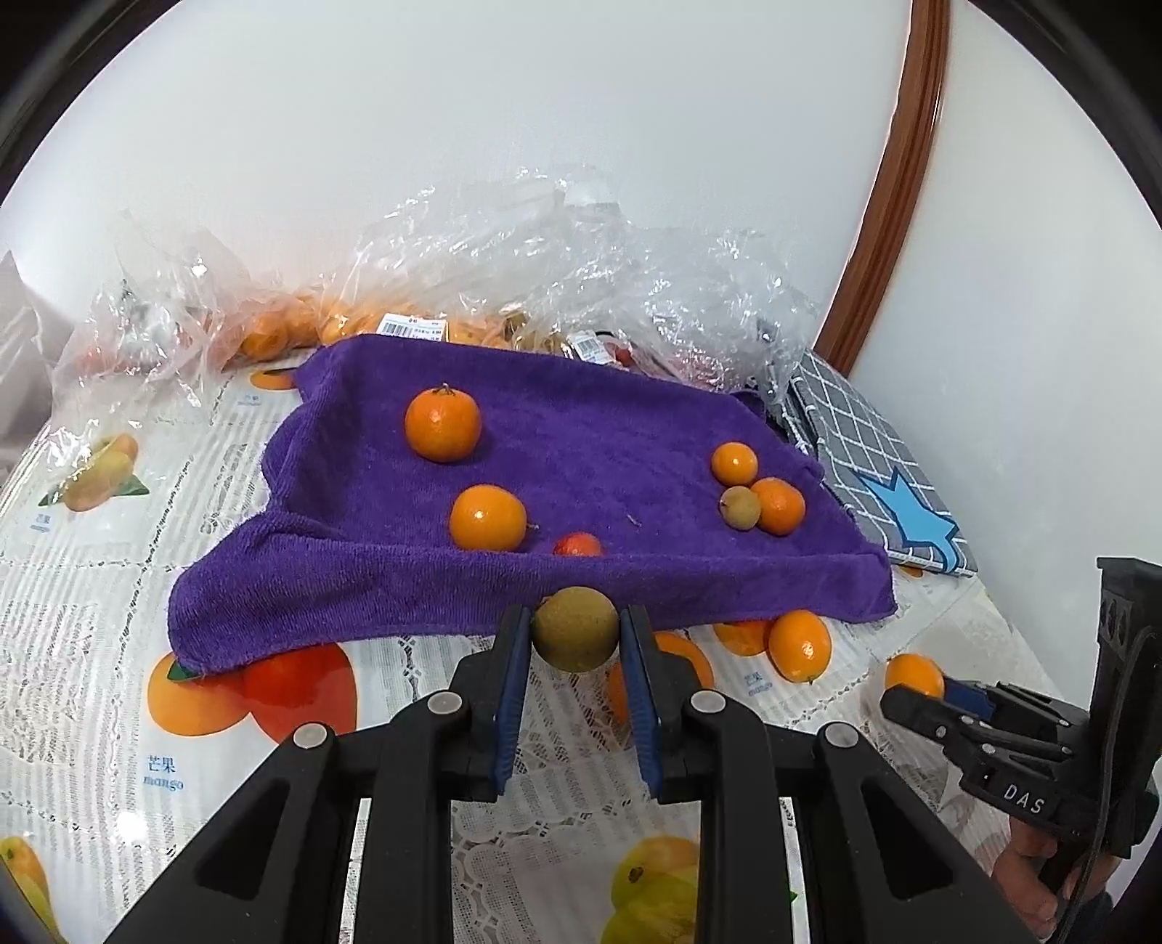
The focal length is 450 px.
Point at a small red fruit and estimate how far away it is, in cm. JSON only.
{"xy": [579, 542], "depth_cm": 19.2}
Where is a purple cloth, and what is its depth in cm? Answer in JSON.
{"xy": [348, 552], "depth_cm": 13.4}
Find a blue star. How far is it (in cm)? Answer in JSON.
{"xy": [921, 529], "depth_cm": 33.9}
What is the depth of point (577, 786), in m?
0.130
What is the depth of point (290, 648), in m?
0.132
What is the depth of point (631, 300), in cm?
40.3
